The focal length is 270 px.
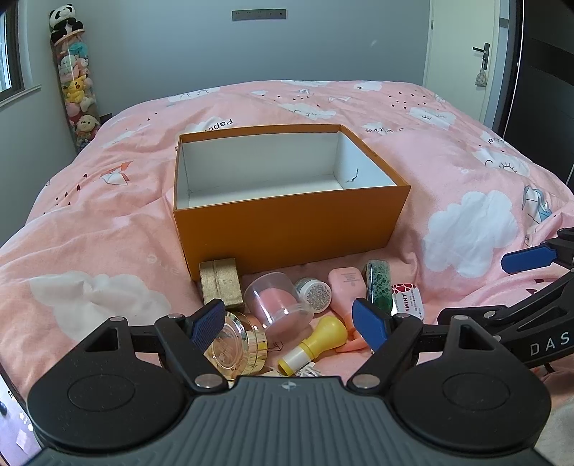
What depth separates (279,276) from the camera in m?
0.309

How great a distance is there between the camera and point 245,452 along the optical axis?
0.039m

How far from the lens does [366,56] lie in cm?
196.0

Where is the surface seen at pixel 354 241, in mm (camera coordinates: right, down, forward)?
(94, 2, 369)

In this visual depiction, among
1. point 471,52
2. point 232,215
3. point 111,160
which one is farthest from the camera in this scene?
point 471,52

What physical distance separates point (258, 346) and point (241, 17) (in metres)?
2.259

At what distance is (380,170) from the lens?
0.382 m

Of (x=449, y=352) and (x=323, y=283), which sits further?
(x=323, y=283)

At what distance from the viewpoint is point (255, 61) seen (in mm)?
1807

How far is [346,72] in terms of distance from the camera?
80.42 inches

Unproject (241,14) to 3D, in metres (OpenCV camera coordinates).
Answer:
(-0.362, -1.746, 1.507)

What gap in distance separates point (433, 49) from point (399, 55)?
0.401 meters

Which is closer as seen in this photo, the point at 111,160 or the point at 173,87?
the point at 111,160

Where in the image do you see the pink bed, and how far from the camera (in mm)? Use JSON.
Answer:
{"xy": [448, 172], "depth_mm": 357}

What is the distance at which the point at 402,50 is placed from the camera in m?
1.960

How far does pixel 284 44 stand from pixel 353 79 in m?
0.729

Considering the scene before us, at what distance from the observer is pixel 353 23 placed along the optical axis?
5.655 feet

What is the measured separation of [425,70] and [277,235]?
2913 mm
